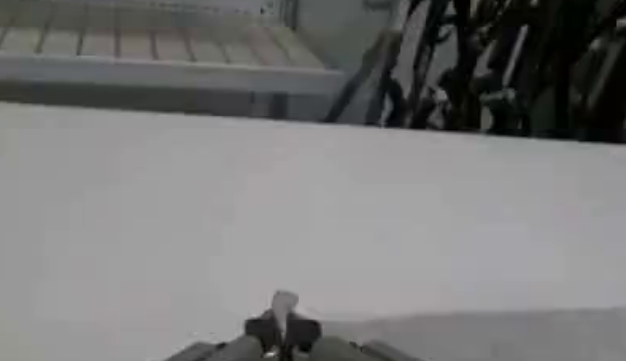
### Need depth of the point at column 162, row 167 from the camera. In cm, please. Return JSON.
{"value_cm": 39.1}

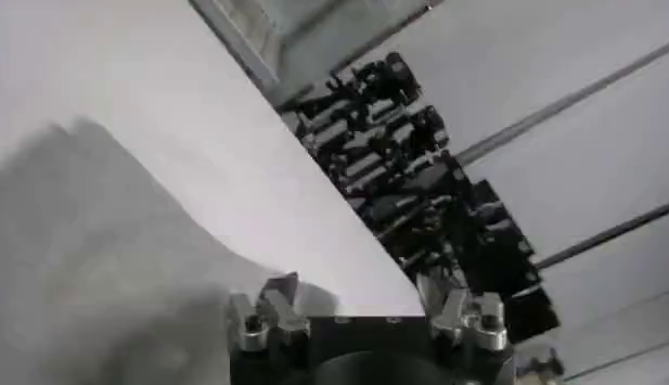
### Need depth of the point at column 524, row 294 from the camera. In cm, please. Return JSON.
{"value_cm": 188.0}

